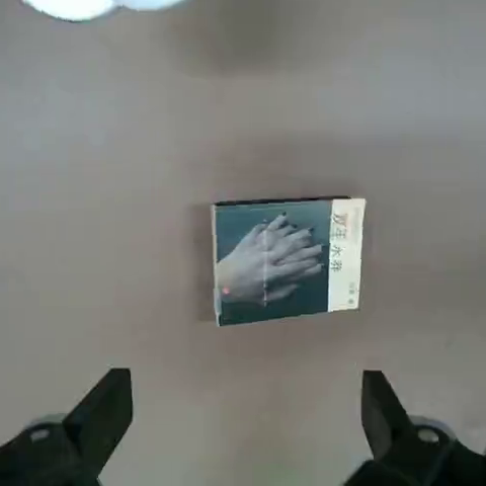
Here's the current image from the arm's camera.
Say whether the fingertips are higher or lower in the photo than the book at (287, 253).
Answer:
lower
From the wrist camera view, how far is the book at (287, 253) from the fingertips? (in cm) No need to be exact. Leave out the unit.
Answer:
37
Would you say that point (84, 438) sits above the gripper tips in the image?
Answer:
no
